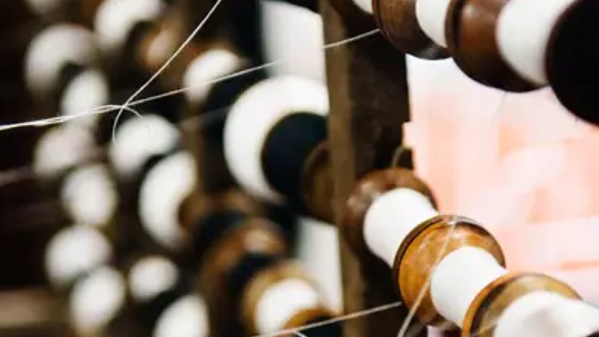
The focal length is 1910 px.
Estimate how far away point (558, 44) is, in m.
0.619
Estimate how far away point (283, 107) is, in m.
0.916
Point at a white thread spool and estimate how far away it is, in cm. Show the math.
Pixel: (261, 122)
Opposite edges: (233, 177), (297, 76)
Apparent span = sqrt((297 - 233)^2 + (177 - 76)^2) = 120 px
Real span ≈ 5.8 cm
Depth = focal length * real span / apparent span = 1910 * 5.8 / 120 = 92.3 cm
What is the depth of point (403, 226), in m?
0.774
